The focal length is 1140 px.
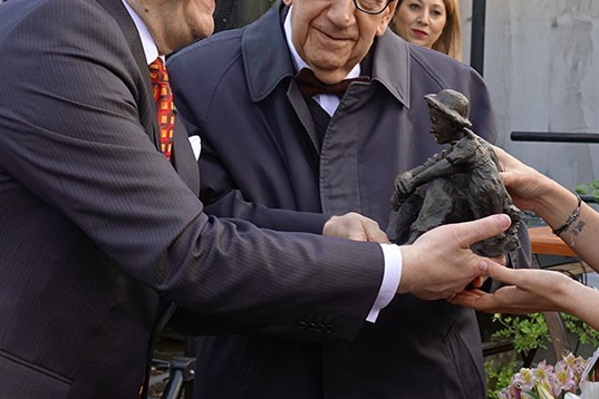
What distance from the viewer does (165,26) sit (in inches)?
84.6

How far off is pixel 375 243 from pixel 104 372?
526 millimetres

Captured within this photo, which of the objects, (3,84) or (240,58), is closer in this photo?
(3,84)

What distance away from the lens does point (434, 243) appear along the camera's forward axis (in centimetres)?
212

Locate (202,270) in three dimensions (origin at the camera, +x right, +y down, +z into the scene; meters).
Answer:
(-0.16, 0.12, 1.96)

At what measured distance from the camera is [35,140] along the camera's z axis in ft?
6.19

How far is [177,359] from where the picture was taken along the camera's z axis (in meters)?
4.41

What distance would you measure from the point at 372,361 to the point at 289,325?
0.75ft

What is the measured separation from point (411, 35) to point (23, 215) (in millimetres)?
3218

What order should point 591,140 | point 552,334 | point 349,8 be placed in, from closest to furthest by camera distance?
1. point 349,8
2. point 552,334
3. point 591,140

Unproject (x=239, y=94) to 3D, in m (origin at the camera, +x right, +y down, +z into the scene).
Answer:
(-0.12, -0.22, 2.37)

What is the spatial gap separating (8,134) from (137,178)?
22 centimetres

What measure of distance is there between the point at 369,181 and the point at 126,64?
603mm

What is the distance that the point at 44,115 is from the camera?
1.89 metres

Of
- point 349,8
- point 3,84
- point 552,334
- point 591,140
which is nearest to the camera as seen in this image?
point 3,84

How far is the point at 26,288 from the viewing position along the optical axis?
1905 mm

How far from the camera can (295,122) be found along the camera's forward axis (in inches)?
93.0

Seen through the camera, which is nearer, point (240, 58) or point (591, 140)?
point (240, 58)

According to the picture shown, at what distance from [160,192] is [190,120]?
475mm

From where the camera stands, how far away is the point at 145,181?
1934 millimetres

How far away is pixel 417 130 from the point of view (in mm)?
2428

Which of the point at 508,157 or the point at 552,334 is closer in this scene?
the point at 508,157

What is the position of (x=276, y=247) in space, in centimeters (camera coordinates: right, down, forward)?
(-4, 9, 205)
